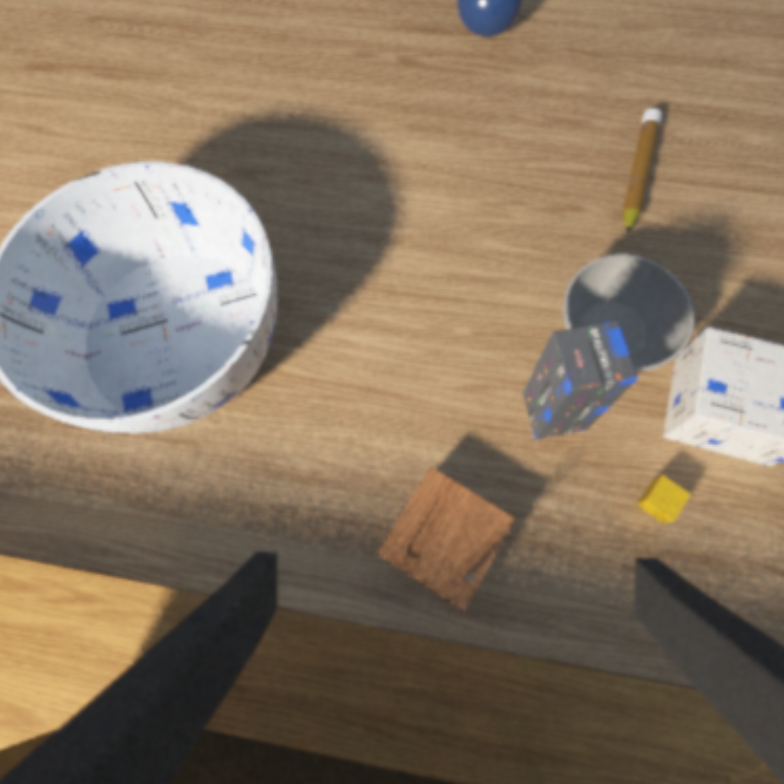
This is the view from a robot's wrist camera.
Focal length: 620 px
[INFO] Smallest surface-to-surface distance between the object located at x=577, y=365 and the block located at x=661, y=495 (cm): 6cm
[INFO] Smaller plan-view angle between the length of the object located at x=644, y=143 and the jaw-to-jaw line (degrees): 73 deg
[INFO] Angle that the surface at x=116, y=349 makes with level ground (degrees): 0 deg
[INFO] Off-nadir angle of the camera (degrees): 18 deg
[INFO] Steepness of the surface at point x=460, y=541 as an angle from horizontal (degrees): 0 deg
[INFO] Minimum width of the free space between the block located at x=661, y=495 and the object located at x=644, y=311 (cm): 8cm
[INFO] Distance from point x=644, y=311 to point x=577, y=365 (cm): 18cm
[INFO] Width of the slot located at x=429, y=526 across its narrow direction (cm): 1cm
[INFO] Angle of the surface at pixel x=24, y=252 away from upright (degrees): 5 deg
